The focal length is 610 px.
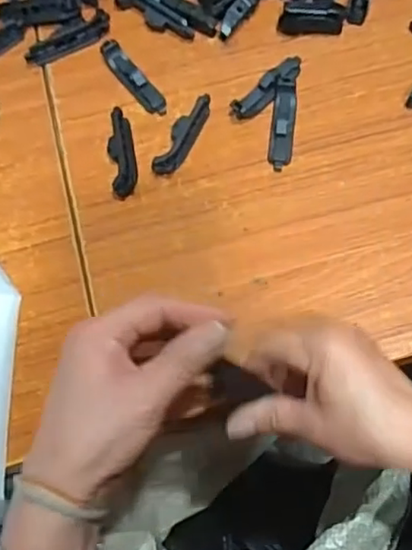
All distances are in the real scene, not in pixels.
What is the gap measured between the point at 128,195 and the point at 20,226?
85 millimetres

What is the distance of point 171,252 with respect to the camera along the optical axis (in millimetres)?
474

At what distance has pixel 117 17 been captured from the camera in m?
0.551

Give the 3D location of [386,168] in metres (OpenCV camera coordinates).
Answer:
(0.141, -0.083, 0.469)

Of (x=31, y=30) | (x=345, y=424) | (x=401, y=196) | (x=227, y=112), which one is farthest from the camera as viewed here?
(x=31, y=30)

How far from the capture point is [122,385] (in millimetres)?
325

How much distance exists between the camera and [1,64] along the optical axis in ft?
1.815

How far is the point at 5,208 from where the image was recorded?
503mm

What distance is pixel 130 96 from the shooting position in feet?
1.721

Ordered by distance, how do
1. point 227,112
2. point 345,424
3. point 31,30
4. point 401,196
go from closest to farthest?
1. point 345,424
2. point 401,196
3. point 227,112
4. point 31,30

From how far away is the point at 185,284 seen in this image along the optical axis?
18.11 inches

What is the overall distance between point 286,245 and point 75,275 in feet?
0.525

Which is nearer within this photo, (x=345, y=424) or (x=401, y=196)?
(x=345, y=424)

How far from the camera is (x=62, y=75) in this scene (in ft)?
1.770

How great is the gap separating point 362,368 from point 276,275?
0.131 metres

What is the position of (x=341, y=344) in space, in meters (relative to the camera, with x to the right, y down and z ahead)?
(0.079, 0.040, 0.341)

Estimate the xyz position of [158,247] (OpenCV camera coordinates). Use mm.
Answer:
(-35, -20, 476)

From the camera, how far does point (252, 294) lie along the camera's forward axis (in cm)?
44.6

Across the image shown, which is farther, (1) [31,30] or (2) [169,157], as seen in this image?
(1) [31,30]

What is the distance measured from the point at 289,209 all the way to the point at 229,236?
0.051 meters

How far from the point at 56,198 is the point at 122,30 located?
160 millimetres

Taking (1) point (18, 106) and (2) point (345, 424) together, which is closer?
(2) point (345, 424)

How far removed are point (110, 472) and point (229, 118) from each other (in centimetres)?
30.6
